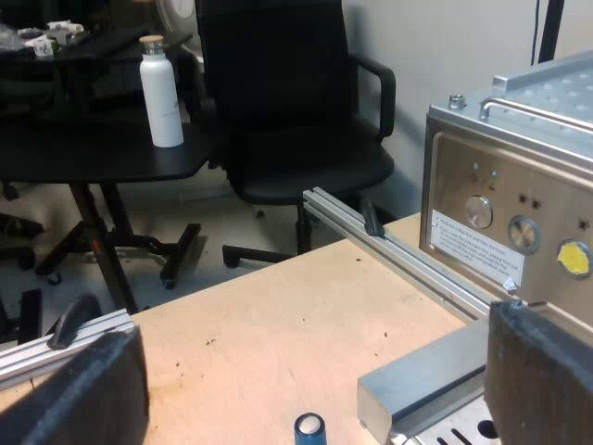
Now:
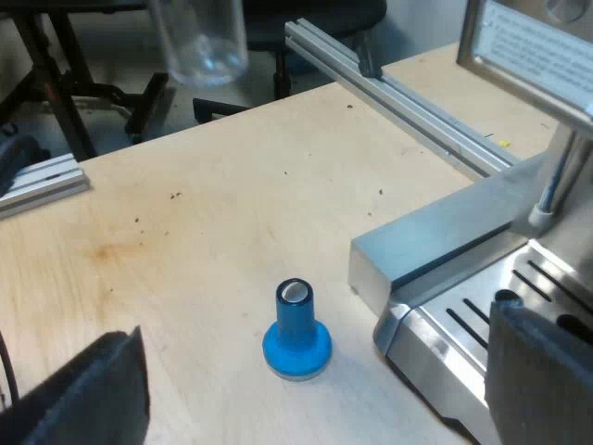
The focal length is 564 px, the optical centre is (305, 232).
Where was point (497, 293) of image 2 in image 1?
[480, 424]
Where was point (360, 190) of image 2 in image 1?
[368, 333]
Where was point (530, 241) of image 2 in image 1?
hidden
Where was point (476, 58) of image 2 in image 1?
[431, 246]
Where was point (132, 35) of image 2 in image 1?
[168, 191]
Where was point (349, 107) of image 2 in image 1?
[358, 260]
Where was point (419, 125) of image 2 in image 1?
[417, 276]
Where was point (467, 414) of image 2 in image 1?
out of view
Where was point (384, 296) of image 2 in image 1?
[386, 428]
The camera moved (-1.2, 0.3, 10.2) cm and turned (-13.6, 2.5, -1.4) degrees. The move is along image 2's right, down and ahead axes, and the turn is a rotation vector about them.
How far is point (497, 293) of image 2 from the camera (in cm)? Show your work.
Match in image 1: (480, 424)
Lens distortion: small
Corrected for the turn = (480, 424) rotated by (13.6, -2.5, 1.4) degrees = (442, 286)
Parallax in x = 442 - 497 = -55 px
Pixels from centre = 442 - 305 = 137 px
Depth = (focal length * move right - pixels from centre * move ahead) / parallax = (564 * (-1.2) - 137 * 10.2) / (-55) = (-676.8 - 1397.4) / (-55) = -2074.2 / (-55) = 37.7 cm
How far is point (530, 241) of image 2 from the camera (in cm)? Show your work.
Match in image 1: hidden, so can't triangulate
Estimated depth ~ 42.1 cm
